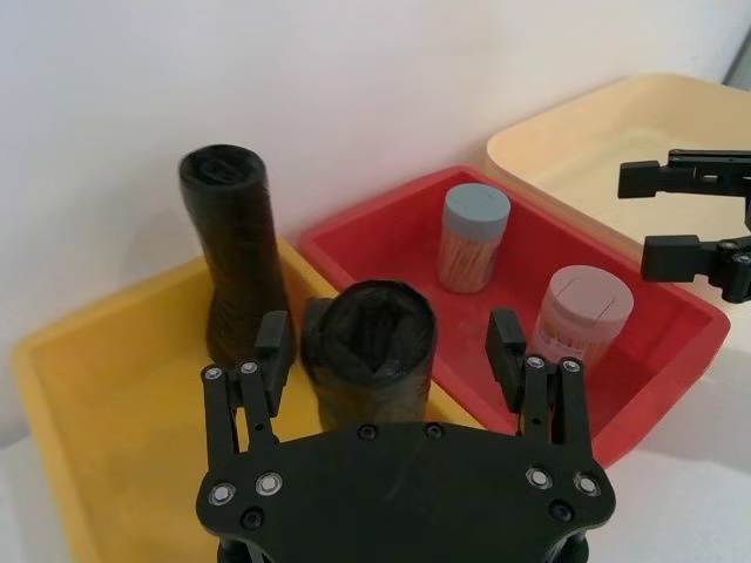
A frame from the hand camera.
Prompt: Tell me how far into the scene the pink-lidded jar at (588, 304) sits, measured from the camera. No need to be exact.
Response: 28 cm.

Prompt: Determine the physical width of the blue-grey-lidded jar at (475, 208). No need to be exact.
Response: 4 cm.

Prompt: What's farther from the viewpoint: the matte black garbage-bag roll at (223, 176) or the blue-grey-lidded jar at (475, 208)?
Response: The blue-grey-lidded jar.

